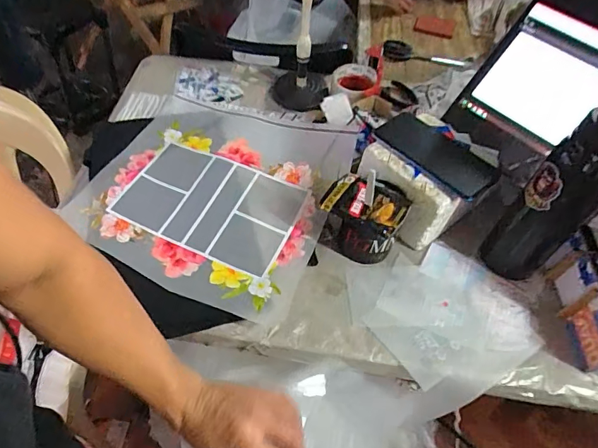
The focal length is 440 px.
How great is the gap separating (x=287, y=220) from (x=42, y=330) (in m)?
0.369

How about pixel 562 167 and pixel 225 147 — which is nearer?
pixel 562 167

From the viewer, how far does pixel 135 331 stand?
399 millimetres

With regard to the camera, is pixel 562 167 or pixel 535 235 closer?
pixel 562 167

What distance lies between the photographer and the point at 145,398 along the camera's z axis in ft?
1.379

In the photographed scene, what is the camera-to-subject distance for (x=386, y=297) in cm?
62.7

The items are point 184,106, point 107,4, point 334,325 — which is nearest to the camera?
point 334,325

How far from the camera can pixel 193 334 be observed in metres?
0.566

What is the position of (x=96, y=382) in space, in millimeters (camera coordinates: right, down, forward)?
(-563, 441, 1174)

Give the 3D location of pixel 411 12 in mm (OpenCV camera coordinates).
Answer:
(291, -554, 1200)

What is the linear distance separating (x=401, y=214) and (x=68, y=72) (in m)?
2.104

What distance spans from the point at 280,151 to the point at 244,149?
0.074 m

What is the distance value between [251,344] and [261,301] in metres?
0.059

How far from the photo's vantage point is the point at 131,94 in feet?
2.851

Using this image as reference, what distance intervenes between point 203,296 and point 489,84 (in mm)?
513

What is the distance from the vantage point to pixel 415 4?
3.879 ft

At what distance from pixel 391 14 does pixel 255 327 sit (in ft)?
3.064

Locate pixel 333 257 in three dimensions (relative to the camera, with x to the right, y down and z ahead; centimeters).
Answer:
(5.0, 5.1, 66.6)

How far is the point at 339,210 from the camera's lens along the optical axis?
1.991ft

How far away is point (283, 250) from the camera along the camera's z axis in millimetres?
627

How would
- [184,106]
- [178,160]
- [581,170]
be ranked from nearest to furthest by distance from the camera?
[581,170]
[178,160]
[184,106]

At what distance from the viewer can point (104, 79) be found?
211.3 centimetres

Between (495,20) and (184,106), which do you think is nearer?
(184,106)
